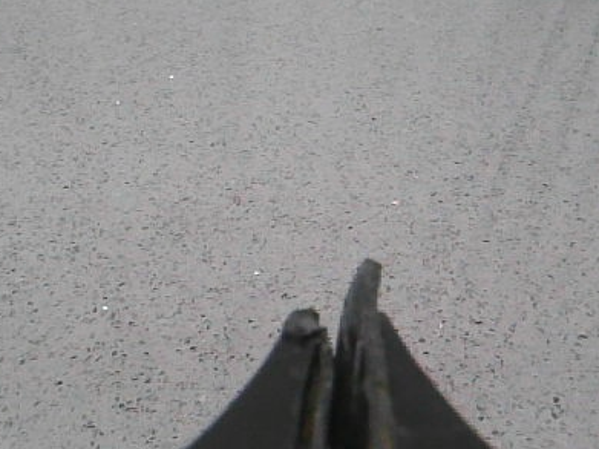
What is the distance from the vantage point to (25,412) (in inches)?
12.14

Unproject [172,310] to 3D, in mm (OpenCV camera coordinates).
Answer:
(-58, 39, 353)

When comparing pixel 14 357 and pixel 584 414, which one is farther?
pixel 14 357

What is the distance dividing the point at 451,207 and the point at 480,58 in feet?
0.668

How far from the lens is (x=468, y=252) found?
1.261 feet

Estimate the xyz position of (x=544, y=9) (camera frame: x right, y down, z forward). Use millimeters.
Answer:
(218, -191, 653)

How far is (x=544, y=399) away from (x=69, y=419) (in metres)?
0.191

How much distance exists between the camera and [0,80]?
0.540 m

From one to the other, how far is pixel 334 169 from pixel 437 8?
0.280m

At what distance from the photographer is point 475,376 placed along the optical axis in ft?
1.046

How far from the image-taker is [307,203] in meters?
0.420

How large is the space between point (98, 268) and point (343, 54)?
28.6 cm

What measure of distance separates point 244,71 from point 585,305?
0.307 meters

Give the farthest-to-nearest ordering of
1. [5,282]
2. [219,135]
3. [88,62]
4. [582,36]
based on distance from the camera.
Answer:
1. [582,36]
2. [88,62]
3. [219,135]
4. [5,282]

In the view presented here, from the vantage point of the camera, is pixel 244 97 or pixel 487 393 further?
pixel 244 97

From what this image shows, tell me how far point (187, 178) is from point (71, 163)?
0.071 meters

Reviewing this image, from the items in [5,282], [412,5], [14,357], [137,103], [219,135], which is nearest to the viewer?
[14,357]

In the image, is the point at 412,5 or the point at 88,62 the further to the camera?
the point at 412,5

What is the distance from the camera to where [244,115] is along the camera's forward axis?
50.1cm

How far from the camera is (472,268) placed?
1.229 ft

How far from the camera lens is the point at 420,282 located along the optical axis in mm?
367

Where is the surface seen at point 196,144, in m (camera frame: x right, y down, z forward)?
(-0.064, -0.050, 0.471)

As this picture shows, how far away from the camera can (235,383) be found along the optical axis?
1.041 feet
